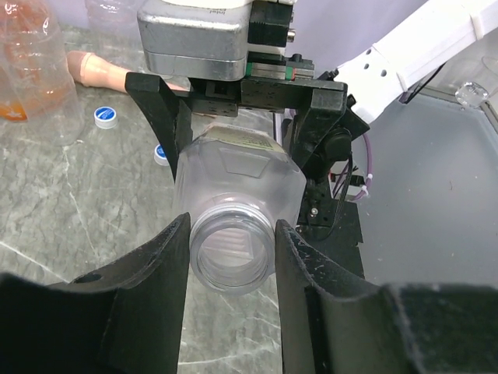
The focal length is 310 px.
### If the camera fired its flash, would the bottle at 239,185 catch more of that light than the white cap at 106,116?
1. no
2. yes
2. yes

### A curtain drawn sideways across the camera's view hides the white cap at 106,116 sooner than the bottle at 239,185. Was it drawn from the left or right?
1. right
2. left
2. left

### After a horizontal flip of the image, would the white cap at 106,116 sit on the right side of the bottle at 239,185?
1. yes
2. no
1. yes

